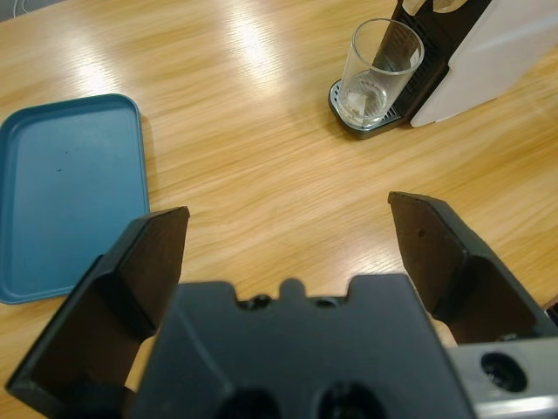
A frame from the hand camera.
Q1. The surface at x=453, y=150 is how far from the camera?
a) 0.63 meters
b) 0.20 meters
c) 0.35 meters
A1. c

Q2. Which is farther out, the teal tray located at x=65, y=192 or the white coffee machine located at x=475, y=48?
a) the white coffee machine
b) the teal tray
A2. b

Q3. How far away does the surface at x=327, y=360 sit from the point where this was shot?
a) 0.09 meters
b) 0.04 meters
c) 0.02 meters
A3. b

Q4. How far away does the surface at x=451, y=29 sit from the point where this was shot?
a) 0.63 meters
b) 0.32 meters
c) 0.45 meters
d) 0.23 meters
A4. d

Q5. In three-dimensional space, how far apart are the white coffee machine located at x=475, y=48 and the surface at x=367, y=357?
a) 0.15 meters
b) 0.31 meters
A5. b

